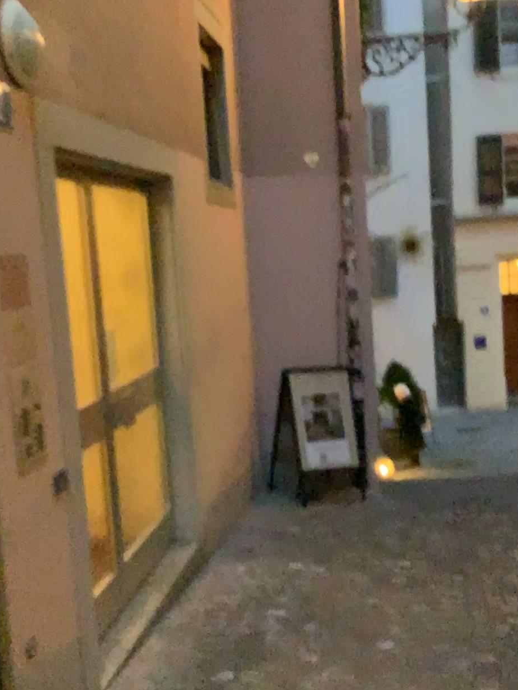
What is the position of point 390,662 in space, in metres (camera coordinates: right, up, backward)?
(0.56, -1.36, -3.88)

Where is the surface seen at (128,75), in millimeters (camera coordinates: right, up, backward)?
(-665, 1372, -4570)

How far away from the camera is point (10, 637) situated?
9.68ft

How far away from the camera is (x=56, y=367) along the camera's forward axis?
3.44 m

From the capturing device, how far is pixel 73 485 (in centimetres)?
355

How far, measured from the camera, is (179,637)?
432cm

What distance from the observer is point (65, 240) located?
143 inches

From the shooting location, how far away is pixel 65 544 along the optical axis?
134 inches

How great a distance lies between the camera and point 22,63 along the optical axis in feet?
9.94

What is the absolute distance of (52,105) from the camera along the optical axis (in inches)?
138

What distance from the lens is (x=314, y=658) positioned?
156 inches
